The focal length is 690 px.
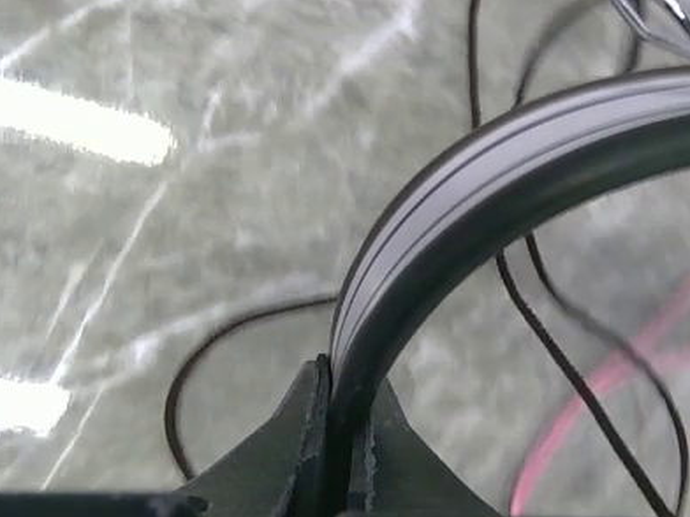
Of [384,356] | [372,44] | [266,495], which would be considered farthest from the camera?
[372,44]

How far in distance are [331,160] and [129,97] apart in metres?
0.092

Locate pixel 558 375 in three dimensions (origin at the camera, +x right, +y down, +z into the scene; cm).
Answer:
(11.6, 6.3, 36.4)

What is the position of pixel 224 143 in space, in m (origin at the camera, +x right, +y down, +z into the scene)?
(-0.053, -0.051, 0.315)

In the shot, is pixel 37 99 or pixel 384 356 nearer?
pixel 384 356

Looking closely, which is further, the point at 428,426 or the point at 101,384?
the point at 428,426

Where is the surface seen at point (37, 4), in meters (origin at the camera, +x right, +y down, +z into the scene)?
(-0.125, -0.104, 0.293)

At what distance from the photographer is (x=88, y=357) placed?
307 mm

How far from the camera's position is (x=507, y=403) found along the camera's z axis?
35.8 centimetres

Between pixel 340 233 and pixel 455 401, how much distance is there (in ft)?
0.349

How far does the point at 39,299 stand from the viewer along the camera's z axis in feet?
0.985

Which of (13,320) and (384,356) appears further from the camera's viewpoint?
(13,320)

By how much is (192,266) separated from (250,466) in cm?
23.2

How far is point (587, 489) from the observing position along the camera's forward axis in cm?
37.5

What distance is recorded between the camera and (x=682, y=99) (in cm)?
10.0

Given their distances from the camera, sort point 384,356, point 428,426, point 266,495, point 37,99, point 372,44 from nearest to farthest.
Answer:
point 266,495
point 384,356
point 37,99
point 372,44
point 428,426

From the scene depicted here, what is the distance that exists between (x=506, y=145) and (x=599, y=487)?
0.329m

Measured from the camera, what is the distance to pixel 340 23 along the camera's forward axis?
323mm

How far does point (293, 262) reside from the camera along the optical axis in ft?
1.068

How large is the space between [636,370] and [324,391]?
303mm

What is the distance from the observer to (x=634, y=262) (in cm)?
37.1

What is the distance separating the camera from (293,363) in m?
0.329

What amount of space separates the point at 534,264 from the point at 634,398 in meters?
0.102
